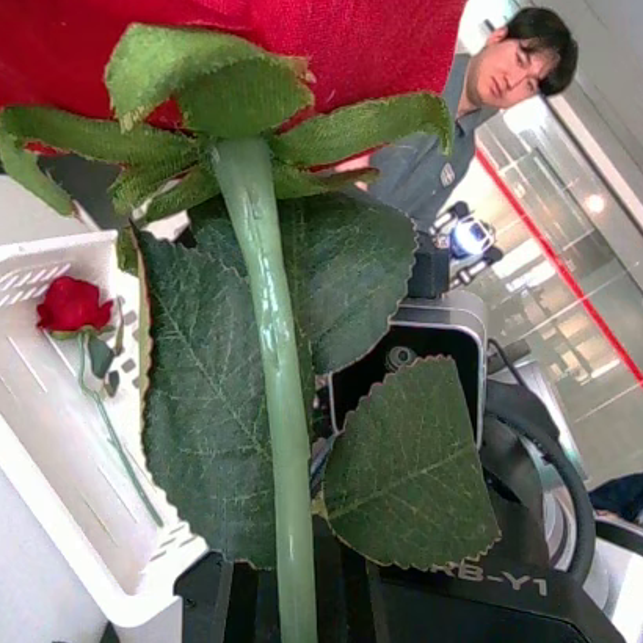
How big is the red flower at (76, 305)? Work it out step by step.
Physical size: about 7.9 cm
Opposite edges: (43, 302), (110, 308)
Size in the image = sqrt((110 - 43)^2 + (308 - 302)^2) = 67 px
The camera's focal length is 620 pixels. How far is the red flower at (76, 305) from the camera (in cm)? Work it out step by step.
Depth = focal length * physical size / size in the image = 620 * 7.9 / 67 = 73.1 cm
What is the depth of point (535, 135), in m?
5.503
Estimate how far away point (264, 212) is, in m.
0.086
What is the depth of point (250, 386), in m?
0.089
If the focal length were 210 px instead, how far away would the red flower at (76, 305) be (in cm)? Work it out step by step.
Depth = focal length * physical size / size in the image = 210 * 7.9 / 67 = 24.8 cm
